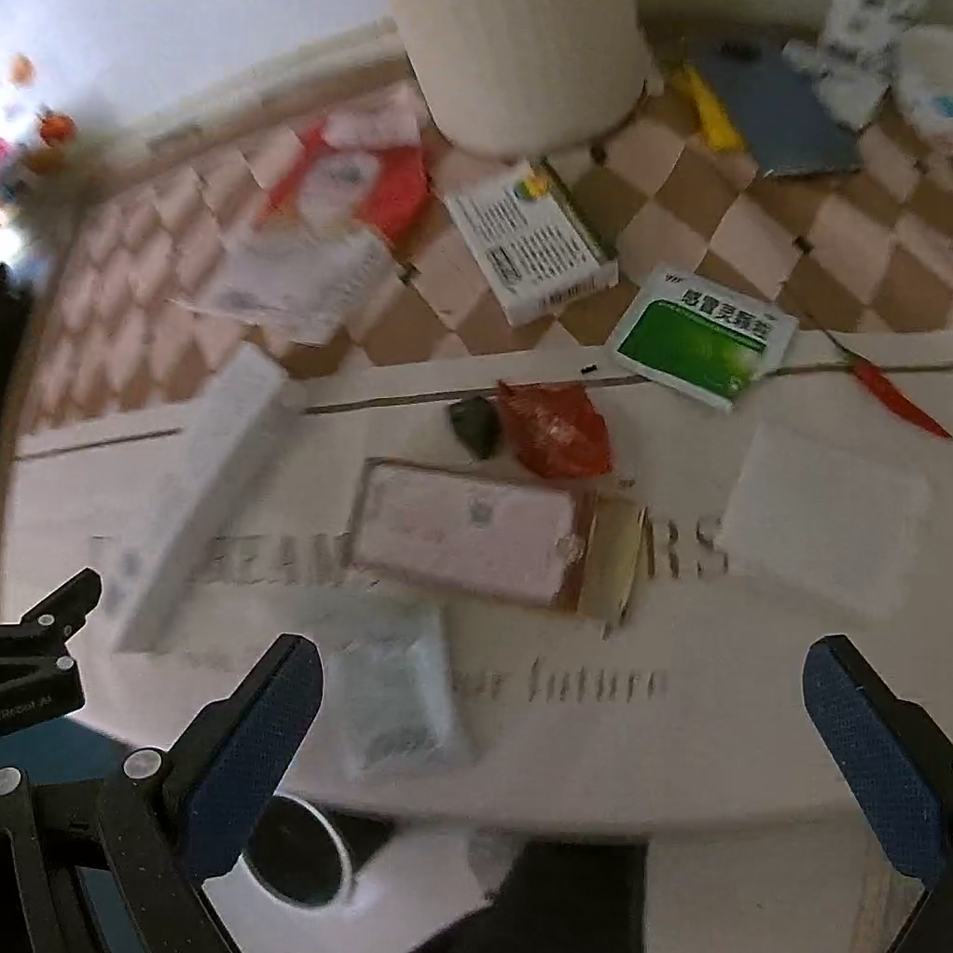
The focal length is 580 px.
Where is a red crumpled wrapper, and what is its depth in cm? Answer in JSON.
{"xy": [557, 428], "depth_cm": 26.9}
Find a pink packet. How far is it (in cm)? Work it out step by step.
Pixel: (473, 537)
Edges: (483, 597), (507, 480)
Span in the image = √((507 - 483)² + (597 - 480)²) = 119 px
Actual span ≈ 5.6 cm
Depth = focal length · actual span / span in the image = 580 · 5.6 / 119 = 27.3 cm
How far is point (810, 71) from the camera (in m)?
0.32
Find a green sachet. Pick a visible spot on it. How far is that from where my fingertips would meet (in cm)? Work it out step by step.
Where the fingertips would meet: at (566, 626), depth ≈ 12.9 cm
Green sachet: at (703, 335), depth ≈ 28.4 cm
Ahead = object depth - fingertip depth = 28.4 - 12.9 = 15.5 cm
Right of the fingertips ≈ 7.1 cm
Down from the fingertips ≈ -10.4 cm
Distance = √(ahead² + right² + down²) = √(15.5² + 7.1² + (-10.4)²) = 20.0 cm
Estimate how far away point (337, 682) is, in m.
0.27
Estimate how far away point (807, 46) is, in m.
0.34
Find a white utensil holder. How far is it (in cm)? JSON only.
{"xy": [511, 9], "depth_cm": 23.9}
